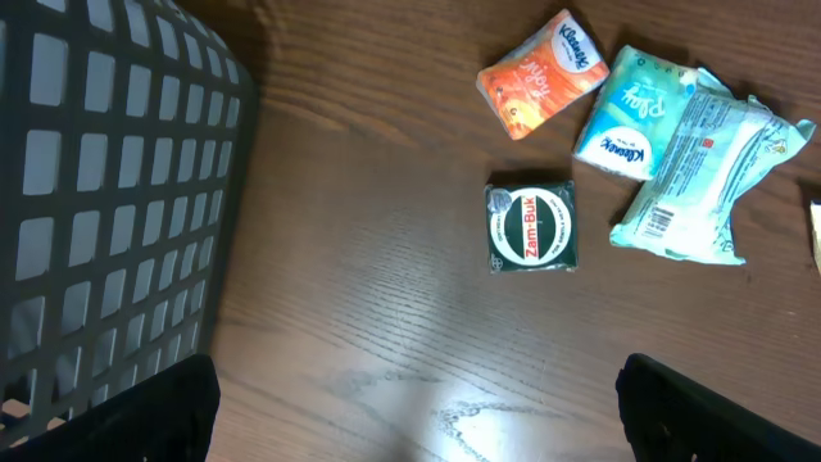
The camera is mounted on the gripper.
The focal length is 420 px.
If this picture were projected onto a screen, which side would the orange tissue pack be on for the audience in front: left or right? right
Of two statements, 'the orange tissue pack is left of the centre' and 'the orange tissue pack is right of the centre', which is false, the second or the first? the first
